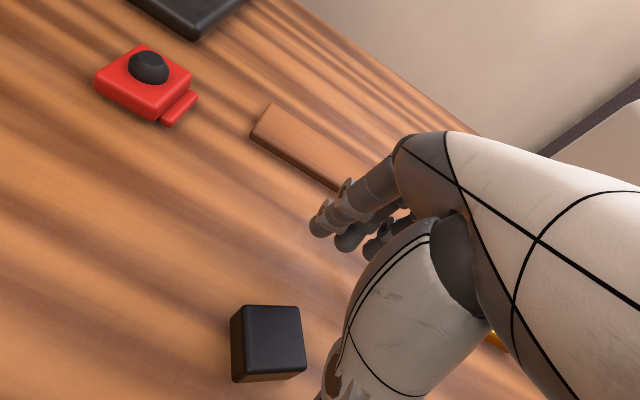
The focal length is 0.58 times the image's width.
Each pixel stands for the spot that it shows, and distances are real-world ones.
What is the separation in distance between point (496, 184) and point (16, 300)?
19.7 cm

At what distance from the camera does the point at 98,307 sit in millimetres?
181

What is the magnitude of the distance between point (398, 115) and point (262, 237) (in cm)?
28.4

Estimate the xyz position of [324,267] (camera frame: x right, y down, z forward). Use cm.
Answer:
(0.3, 4.8, 26.7)

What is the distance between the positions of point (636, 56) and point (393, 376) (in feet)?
4.193

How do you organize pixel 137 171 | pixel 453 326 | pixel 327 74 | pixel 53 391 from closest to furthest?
pixel 453 326
pixel 53 391
pixel 137 171
pixel 327 74

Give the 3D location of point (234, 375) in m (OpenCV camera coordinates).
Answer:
(-0.043, 0.088, 0.188)

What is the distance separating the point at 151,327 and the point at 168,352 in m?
0.015

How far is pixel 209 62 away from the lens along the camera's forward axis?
33.3 centimetres

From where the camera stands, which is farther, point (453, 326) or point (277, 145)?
point (277, 145)

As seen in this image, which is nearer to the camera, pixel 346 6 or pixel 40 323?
pixel 40 323

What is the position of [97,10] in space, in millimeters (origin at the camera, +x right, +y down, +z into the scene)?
(-175, -149, 297)

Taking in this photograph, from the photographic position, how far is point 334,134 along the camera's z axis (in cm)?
37.0

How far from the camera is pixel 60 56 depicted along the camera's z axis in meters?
0.253

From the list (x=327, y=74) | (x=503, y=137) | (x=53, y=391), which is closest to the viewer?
(x=53, y=391)

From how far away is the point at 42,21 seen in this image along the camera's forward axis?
262 mm

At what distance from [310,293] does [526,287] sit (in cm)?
19.6

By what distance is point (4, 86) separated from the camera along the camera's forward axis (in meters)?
0.220

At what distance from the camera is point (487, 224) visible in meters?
0.075

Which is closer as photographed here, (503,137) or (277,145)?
(277,145)

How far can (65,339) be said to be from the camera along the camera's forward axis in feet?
0.549

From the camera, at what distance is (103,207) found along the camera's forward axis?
0.210 m

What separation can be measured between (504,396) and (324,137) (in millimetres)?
252
